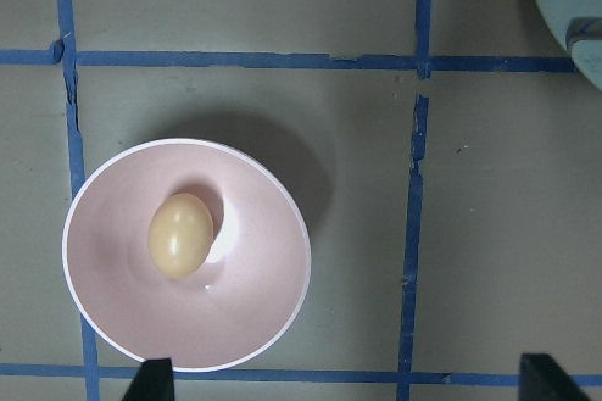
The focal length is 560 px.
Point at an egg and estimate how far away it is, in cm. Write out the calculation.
Location: (182, 222)
Edges: (154, 262), (207, 208)
Apparent span = √((207 - 154)² + (262 - 208)²) = 76 px
True span ≈ 4.9 cm
Depth = focal length × true span / apparent span = 560 × 4.9 / 76 = 36.1 cm
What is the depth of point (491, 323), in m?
0.424
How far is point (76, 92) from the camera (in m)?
0.389
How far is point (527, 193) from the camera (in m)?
0.402
